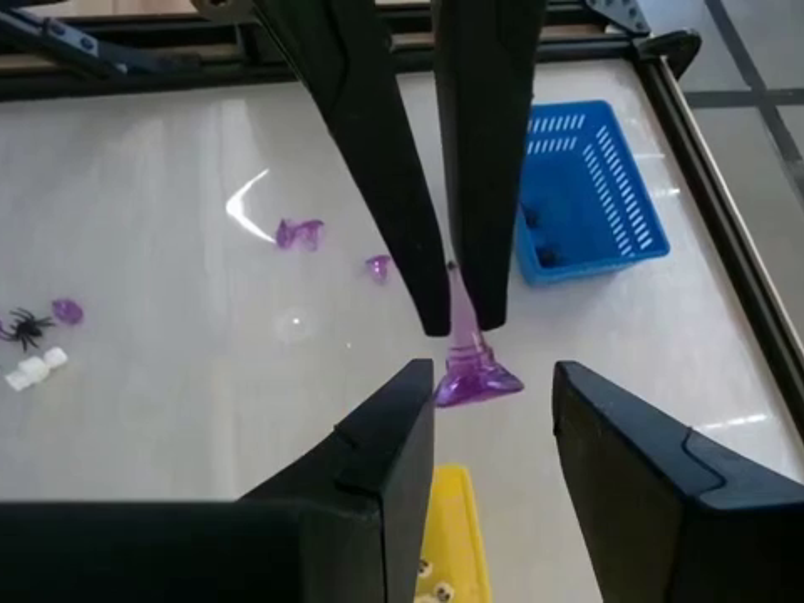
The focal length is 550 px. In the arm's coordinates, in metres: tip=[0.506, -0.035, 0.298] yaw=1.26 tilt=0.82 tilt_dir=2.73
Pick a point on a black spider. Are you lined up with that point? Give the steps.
Black spider: pixel (29, 325)
Spot straight below the gripper: (424, 514)
Offset right in the image ≈ -0.282 m
Offset up in the image ≈ 0.116 m
Image right, in the arm's axes = (cos(yaw), sin(yaw)) = (cos(1.26), sin(1.26)) = (0.306, 0.952)
Image up, in the arm's axes = (-sin(yaw), cos(yaw)) = (-0.952, 0.306)
Move = offset right × image right + offset up × image up = -0.282 × (0.306, 0.952) + 0.116 × (-0.952, 0.306) = (-0.197, -0.233) m
New position = tip + move = (0.506, -0.035) + (-0.197, -0.233) = (0.309, -0.268) m
Distance to move = √((-0.197)² + (-0.233)²) = 0.305 m
Lined up (within 0.02 m)? 0.305 ≥ 0.02, so no
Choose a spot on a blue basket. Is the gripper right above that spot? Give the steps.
Blue basket: pixel (590, 231)
Spot straight below the gripper: (424, 514)
Offset right in the image ≈ 0.137 m
Offset up in the image ≈ 0.233 m
Image right, in the arm's axes = (cos(yaw), sin(yaw)) = (cos(1.26), sin(1.26)) = (0.306, 0.952)
Image up, in the arm's axes = (-sin(yaw), cos(yaw)) = (-0.952, 0.306)
Move = offset right × image right + offset up × image up = 0.137 × (0.306, 0.952) + 0.233 × (-0.952, 0.306) = (-0.180, 0.202) m
New position = tip + move = (0.506, -0.035) + (-0.180, 0.202) = (0.326, 0.167) m
Distance to move = √((-0.180)² + 0.202²) = 0.271 m
Lined up (within 0.02 m)? 0.271 ≥ 0.02, so no
